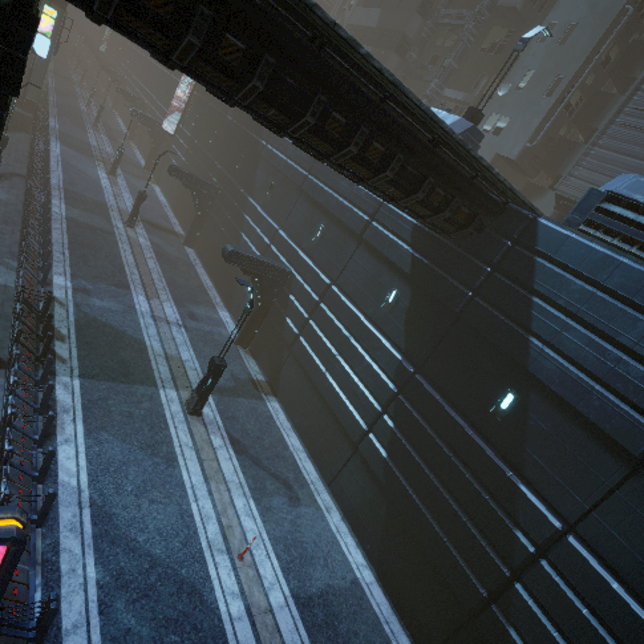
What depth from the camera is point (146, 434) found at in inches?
540

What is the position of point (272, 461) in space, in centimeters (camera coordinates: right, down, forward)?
(-192, 531, 1606)

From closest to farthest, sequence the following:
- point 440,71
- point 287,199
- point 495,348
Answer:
point 495,348 → point 287,199 → point 440,71

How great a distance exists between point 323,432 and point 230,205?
17.1 metres

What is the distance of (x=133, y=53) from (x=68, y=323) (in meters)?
65.3

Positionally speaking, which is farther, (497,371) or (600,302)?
(497,371)

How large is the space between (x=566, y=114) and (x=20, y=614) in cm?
3454

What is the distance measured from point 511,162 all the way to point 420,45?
1310 centimetres

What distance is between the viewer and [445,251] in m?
14.7

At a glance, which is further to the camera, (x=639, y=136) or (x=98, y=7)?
(x=639, y=136)

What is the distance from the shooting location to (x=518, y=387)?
12207mm

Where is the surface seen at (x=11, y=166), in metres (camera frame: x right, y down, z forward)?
(-19.43, -9.67, 25.71)

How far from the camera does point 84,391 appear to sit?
45.3ft

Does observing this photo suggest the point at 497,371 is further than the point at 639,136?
No

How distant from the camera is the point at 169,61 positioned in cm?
786

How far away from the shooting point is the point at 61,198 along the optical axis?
25.8m

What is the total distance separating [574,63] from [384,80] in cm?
2442

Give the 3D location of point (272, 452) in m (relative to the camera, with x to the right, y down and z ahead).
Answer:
(-1.97, 5.10, 16.53)

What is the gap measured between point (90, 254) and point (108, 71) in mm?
54320

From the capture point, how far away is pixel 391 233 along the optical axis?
17044mm

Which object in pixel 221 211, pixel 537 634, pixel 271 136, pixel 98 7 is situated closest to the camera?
pixel 98 7

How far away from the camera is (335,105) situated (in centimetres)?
956

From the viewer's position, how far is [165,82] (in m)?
47.0
